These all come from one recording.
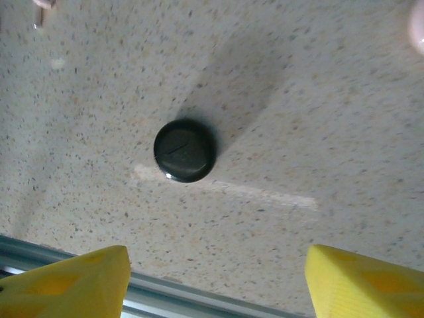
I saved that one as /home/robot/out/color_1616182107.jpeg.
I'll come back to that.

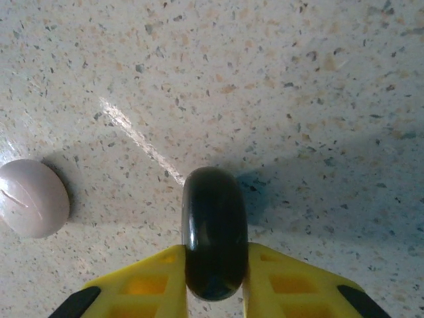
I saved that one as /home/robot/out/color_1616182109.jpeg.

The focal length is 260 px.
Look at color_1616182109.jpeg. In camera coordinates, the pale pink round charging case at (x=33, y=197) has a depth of 14.1 cm.
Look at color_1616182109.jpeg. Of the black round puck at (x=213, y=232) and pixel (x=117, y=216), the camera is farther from pixel (x=117, y=216).
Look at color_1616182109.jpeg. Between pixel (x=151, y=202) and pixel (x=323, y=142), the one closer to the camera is pixel (x=323, y=142).
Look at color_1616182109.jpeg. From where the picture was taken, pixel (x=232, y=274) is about 8.1 cm away.
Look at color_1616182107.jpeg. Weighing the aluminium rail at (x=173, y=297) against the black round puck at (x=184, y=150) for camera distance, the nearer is the black round puck.
